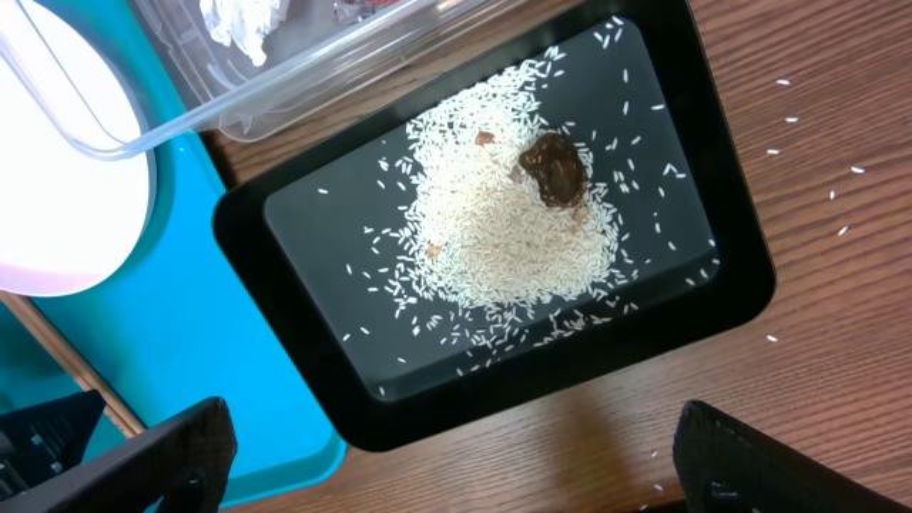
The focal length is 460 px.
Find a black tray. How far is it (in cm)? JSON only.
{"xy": [289, 235], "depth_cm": 29.9}
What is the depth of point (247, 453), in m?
0.356
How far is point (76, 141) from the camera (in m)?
0.184
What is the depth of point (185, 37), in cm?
26.5
